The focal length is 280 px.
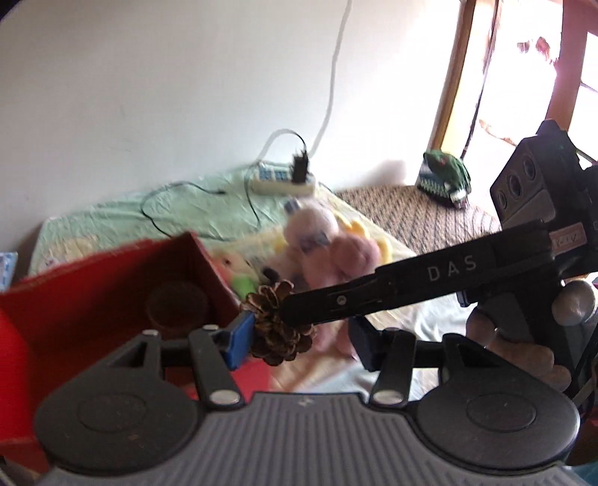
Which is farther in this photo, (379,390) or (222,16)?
(222,16)

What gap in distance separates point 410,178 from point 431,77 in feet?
1.82

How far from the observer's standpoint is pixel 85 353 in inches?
10.42

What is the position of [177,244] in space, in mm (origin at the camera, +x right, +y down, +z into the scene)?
(-157, -4, 309)

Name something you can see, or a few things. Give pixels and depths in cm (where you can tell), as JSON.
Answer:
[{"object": "red box", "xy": [108, 295], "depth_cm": 27.4}, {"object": "pine cone", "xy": [278, 327]}]

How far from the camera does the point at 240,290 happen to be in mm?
322

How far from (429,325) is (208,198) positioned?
54.9 centimetres

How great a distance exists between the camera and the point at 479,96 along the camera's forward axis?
4.159 feet

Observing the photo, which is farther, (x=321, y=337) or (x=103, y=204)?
(x=103, y=204)

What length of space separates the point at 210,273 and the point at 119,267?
120mm

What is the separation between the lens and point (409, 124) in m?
1.13

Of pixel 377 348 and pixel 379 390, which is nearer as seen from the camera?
pixel 379 390

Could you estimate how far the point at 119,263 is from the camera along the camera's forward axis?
10.53 inches

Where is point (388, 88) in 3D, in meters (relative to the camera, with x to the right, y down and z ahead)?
(0.317, -0.629, 0.939)

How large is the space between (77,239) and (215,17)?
597mm

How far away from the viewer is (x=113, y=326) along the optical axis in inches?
11.80

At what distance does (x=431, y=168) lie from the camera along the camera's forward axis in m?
1.16

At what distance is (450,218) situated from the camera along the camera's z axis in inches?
41.85
